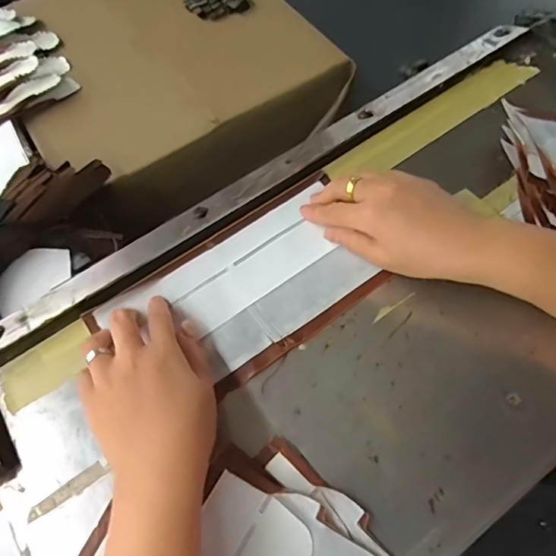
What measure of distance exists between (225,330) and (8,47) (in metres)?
0.652

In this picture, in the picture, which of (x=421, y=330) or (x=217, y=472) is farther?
(x=421, y=330)

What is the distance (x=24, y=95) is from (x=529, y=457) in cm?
71.2

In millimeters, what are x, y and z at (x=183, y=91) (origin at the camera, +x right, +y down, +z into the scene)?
(-136, -267, 694)

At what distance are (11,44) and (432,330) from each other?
29.62 inches

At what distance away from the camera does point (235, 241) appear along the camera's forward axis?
395 mm

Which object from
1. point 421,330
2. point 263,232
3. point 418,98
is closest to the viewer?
point 421,330

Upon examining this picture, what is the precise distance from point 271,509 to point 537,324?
219mm

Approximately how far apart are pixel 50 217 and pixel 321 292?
348 millimetres

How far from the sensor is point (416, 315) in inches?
14.00

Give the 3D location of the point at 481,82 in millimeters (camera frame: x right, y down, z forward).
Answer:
(196, -188, 466)

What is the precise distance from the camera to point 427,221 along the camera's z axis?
1.074 feet

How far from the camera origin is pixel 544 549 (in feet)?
1.237

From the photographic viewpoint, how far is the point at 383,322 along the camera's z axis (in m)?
0.356

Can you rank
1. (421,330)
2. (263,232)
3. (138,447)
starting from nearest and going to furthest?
(138,447) → (421,330) → (263,232)

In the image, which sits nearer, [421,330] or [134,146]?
[421,330]

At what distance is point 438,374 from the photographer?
0.336 meters

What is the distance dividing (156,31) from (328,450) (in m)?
0.706

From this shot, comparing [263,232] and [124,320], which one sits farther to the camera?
[263,232]

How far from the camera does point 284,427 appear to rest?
0.325 m

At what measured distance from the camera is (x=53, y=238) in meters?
0.551

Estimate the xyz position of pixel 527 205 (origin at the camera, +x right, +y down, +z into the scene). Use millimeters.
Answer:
(189, -55, 366)

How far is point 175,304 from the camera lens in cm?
37.2
